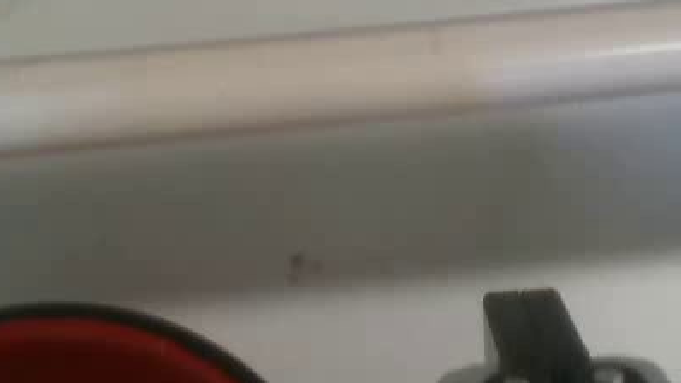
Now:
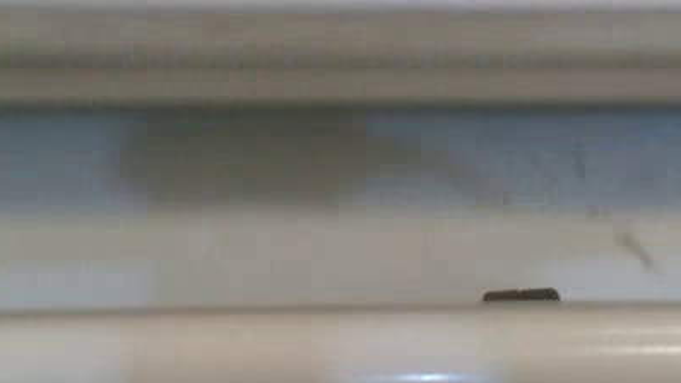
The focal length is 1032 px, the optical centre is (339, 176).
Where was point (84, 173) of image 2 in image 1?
out of view
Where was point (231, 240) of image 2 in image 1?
out of view
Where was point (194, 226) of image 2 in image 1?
out of view
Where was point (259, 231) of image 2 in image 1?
out of view
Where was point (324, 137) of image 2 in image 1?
out of view
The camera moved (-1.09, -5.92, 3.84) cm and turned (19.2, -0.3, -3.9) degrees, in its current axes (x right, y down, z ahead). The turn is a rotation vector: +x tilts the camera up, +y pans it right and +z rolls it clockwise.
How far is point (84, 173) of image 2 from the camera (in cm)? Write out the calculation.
Same point in image 1: out of view, so can't triangulate
Depth ≈ 38.1 cm
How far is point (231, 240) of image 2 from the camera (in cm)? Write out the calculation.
Same point in image 1: out of view, so can't triangulate
Depth ≈ 37.2 cm
